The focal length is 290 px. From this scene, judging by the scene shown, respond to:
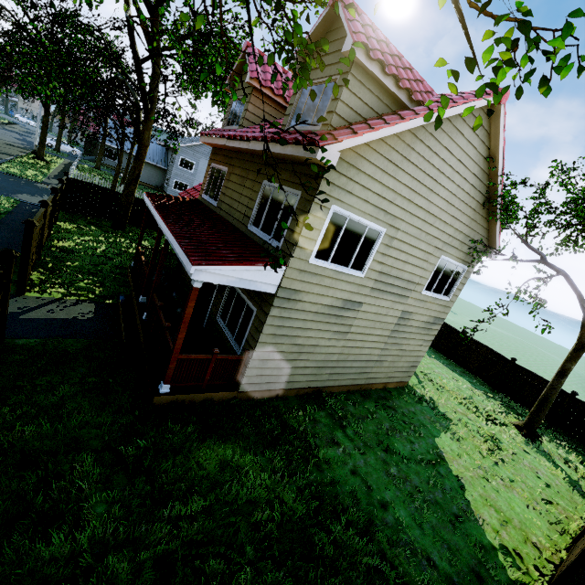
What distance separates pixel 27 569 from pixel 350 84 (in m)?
9.12

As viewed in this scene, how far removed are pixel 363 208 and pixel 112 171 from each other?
47.7 m

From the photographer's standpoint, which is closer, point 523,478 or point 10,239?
point 523,478

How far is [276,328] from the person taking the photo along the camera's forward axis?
23.7 ft

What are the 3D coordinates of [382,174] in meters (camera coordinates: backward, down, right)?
(-6.79, -2.75, 2.09)

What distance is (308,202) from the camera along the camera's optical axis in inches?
248

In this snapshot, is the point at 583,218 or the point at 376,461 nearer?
the point at 376,461

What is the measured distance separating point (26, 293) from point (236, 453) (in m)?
7.97

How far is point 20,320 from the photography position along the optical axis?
7.53 metres

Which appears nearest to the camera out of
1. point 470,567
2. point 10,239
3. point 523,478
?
point 470,567

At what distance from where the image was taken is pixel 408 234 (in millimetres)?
8188

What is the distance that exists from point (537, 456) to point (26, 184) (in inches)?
1258

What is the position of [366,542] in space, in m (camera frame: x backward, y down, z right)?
(-5.40, 4.61, 1.37)

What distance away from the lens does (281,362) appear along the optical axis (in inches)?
309

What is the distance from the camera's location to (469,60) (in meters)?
3.09

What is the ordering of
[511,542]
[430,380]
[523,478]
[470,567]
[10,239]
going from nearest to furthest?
[470,567] < [511,542] < [523,478] < [10,239] < [430,380]

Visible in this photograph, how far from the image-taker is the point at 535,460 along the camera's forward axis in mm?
10727

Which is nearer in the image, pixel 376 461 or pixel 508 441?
pixel 376 461

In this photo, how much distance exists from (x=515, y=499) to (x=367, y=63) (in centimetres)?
1166

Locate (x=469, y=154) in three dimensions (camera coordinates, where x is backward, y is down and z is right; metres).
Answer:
(-8.00, -3.76, 4.84)

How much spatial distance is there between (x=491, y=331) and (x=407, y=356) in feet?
113

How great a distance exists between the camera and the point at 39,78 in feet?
43.7

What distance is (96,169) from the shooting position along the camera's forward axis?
37438 mm
